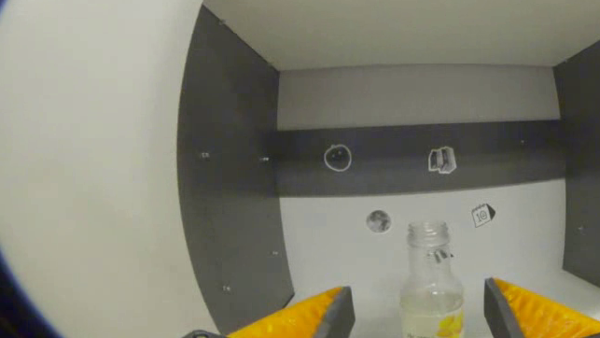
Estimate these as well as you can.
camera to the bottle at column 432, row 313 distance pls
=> 0.236 meters
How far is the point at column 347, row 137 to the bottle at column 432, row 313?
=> 0.355 meters
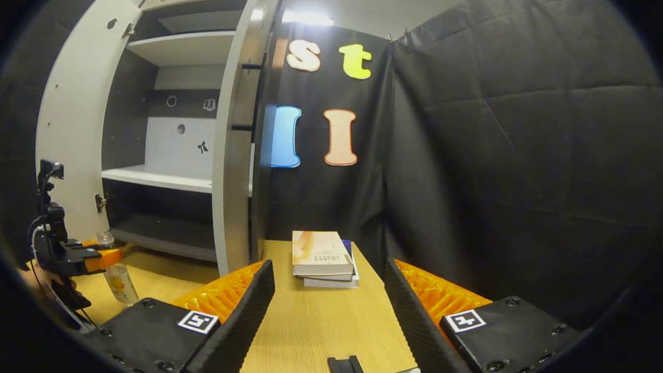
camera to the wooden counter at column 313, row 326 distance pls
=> 0.458 meters
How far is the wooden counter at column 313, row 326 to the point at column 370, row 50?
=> 1.442 meters
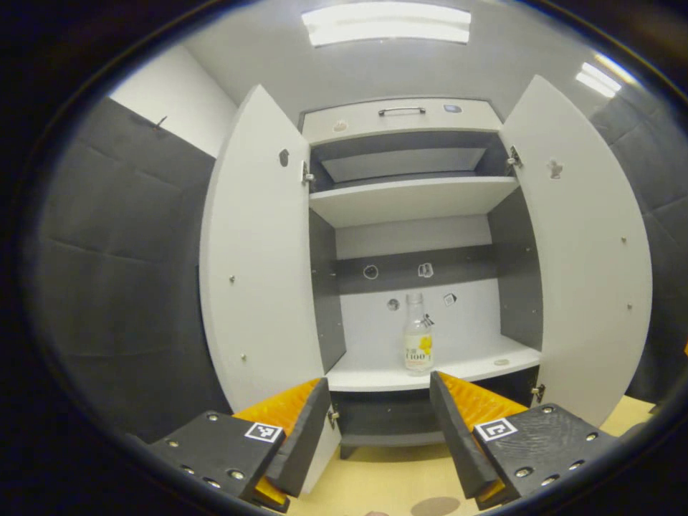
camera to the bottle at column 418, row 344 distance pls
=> 0.444 meters
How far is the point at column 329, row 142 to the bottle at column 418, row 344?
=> 0.591 meters
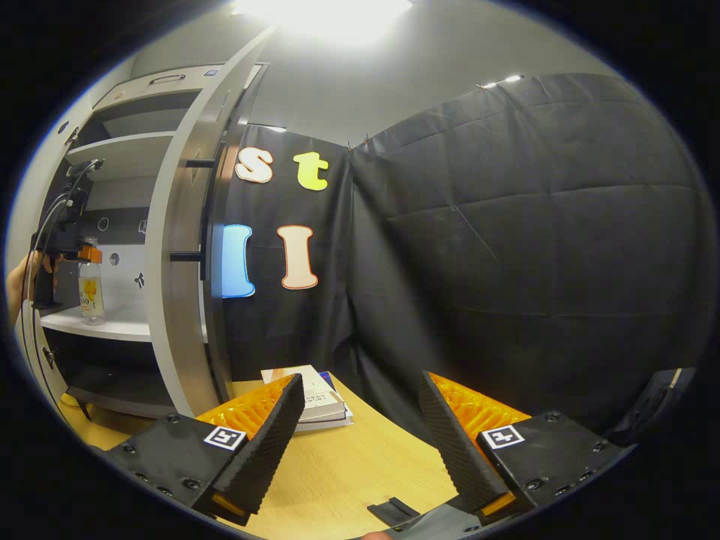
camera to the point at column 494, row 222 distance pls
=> 0.624 meters
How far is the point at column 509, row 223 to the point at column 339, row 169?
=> 0.940 meters
